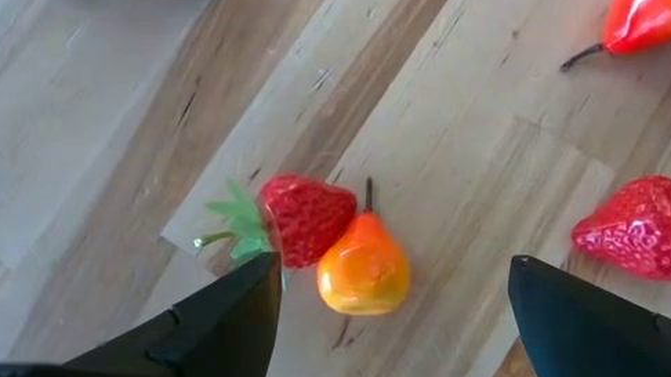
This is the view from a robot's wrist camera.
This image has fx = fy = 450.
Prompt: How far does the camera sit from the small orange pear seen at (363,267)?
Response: 13.6 centimeters

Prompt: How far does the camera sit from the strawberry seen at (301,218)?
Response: 14.3 centimeters

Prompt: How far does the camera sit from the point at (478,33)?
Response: 17.5 centimeters

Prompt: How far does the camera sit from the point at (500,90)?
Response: 16.9 centimeters

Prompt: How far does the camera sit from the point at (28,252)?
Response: 18.5 centimeters

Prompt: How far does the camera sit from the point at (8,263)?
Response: 18.6 centimeters

